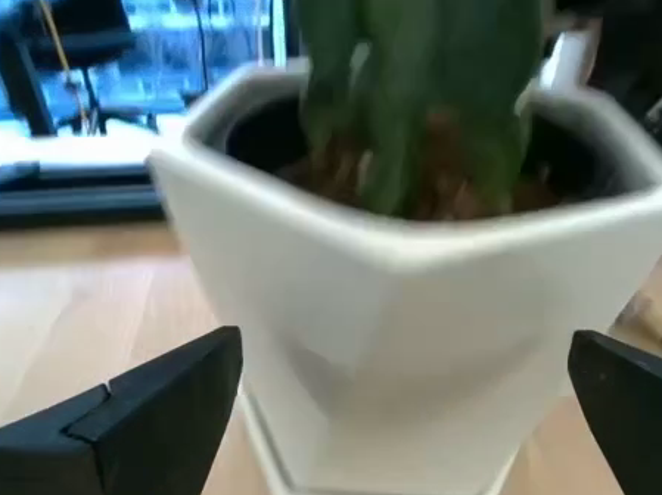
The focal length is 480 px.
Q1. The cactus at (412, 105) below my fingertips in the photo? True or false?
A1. False.

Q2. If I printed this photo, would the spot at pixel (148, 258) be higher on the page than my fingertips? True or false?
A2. True.

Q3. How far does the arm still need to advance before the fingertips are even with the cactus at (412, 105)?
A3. Along the tool axis, the cactus at (412, 105) sits beyond the tool tip by 1.1 inches.

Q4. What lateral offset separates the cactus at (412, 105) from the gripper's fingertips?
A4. Relative to the jaws, the side-to-side position of the cactus at (412, 105) is 0.1 inches to the right.

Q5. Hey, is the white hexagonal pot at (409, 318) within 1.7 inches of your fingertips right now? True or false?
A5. true

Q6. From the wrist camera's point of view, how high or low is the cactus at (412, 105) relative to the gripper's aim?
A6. The TCP, moving up or down in the tool frame to center on the cactus at (412, 105), needs to go 2.1 inches up.

